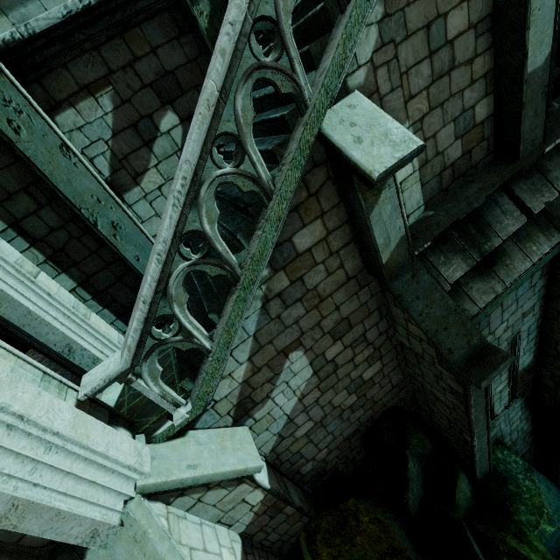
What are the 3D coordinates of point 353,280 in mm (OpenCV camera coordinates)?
(1236, 7, 4738)

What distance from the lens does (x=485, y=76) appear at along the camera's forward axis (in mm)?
4258

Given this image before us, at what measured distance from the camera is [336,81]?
123 inches

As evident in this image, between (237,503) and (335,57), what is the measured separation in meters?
6.40

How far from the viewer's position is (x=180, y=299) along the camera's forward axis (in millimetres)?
3475

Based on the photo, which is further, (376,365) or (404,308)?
(376,365)

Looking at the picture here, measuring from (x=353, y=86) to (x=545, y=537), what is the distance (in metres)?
11.2

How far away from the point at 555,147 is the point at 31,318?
9.28 meters

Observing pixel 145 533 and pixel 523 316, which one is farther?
pixel 523 316

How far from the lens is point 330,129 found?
3281 millimetres

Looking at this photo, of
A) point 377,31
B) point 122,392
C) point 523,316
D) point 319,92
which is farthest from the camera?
point 523,316

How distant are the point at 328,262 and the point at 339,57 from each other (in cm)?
253

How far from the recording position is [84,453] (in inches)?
120

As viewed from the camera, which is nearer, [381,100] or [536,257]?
[381,100]

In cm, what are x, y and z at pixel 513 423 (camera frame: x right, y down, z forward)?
(710, 436, 853)

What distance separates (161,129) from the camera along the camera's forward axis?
4863 millimetres

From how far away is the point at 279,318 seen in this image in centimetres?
438

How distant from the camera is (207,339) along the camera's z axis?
387 cm

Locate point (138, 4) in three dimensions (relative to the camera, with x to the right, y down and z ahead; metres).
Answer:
(-2.08, -4.05, 4.12)

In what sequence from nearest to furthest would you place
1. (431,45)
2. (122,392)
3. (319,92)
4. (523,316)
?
(319,92) → (431,45) → (122,392) → (523,316)

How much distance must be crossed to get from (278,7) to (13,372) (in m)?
4.65

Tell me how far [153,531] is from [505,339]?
22.9 feet

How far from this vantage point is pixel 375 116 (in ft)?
10.8
